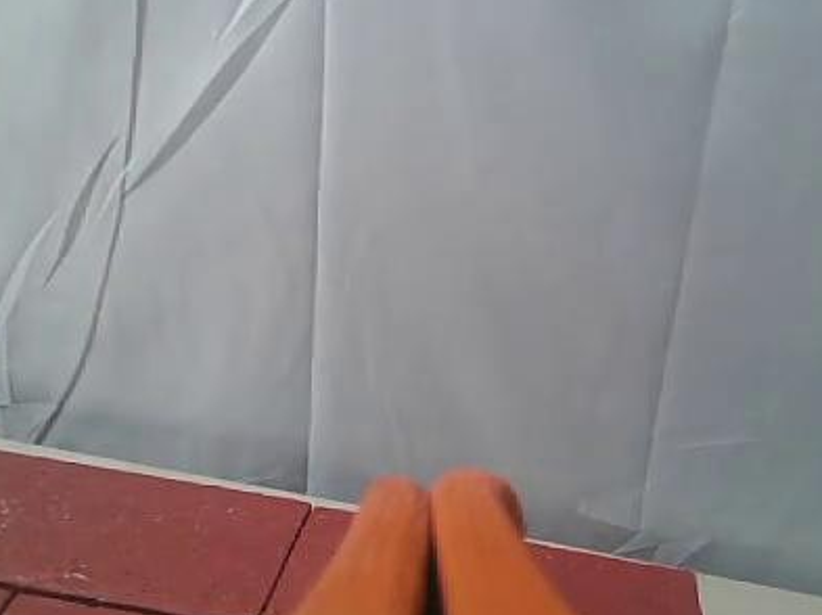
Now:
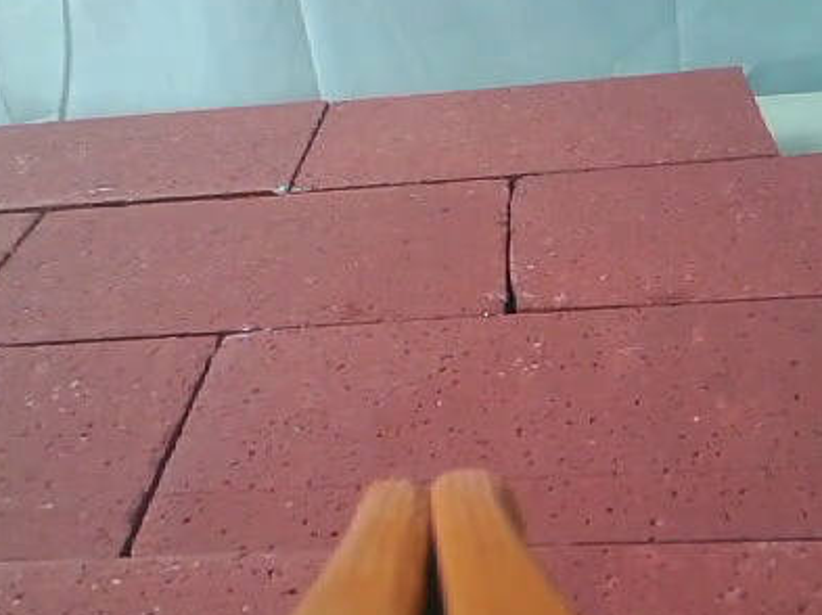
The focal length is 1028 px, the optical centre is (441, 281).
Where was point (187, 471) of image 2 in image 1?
out of view
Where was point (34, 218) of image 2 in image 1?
[4, 599]
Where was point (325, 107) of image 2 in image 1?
[307, 513]
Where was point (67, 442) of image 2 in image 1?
out of view
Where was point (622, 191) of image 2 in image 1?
out of view
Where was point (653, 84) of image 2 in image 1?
[613, 577]
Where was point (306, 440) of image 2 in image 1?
out of view
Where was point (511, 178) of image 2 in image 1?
out of view
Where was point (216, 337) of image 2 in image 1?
out of view
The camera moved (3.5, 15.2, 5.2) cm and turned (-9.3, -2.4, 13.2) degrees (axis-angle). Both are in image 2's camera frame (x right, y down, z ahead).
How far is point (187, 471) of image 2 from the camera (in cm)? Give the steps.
Same point in image 1: out of view, so can't triangulate
Depth by eye ≈ 33.8 cm
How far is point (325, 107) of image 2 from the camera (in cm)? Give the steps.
Same point in image 1: (307, 513)
Lens distortion: small
Corrected for the turn = (307, 513) rotated by (9.3, 2.4, -13.2) degrees = (389, 362)
Disparity in y = 362 - 107 = 255 px
Pixels from centre = 362 - 281 = 81 px
Depth = (focal length * move down - pixels from centre * move ahead) / disparity = (1028 * 15.2 - 81 * 5.2) / 255 = (15625.6 - 421.2) / 255 = 15204.4 / 255 = 59.6 cm
